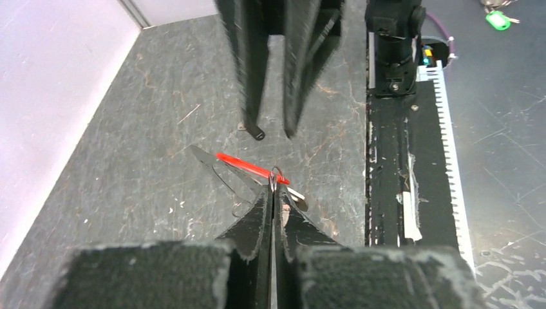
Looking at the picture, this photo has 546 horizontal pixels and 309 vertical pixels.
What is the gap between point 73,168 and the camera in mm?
661

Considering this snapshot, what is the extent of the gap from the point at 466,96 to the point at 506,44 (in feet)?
0.454

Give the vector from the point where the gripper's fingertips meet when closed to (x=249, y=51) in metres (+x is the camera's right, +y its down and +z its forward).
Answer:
(-0.013, -0.075, 0.003)

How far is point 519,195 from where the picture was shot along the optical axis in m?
0.374

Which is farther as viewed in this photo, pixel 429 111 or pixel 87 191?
pixel 87 191

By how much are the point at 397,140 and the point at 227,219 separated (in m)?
0.318

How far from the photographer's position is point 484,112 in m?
0.444

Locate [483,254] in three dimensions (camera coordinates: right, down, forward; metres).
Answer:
(0.264, 0.127, 0.353)

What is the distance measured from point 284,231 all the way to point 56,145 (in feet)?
2.674

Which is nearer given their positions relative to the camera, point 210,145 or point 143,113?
point 210,145

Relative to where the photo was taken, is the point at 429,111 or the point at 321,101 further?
the point at 321,101

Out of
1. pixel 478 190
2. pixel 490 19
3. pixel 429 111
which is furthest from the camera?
pixel 490 19

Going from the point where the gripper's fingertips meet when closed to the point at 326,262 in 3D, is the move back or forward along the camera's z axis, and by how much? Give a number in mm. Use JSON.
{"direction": "back", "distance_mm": 117}

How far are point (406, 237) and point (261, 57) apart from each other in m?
0.339

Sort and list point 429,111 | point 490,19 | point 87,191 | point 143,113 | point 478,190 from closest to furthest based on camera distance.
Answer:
1. point 478,190
2. point 429,111
3. point 490,19
4. point 87,191
5. point 143,113

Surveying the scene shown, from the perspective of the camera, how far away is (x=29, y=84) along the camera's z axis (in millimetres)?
633

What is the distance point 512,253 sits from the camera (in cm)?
34.5

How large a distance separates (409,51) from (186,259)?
57.8cm

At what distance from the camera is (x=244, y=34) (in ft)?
0.483

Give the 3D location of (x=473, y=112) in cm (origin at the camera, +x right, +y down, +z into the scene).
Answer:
(32.0, -6.9, 45.0)

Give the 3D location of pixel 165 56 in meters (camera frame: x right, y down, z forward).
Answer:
(-0.319, -0.280, 0.787)

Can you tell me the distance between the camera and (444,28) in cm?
55.2

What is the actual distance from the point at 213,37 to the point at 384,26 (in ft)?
1.594

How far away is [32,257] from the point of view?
56.3 centimetres

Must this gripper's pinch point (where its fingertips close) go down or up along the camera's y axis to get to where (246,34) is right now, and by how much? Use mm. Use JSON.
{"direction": "up", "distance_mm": 83}

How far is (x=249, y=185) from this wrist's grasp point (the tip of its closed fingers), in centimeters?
35.8

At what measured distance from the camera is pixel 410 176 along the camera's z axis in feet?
1.401
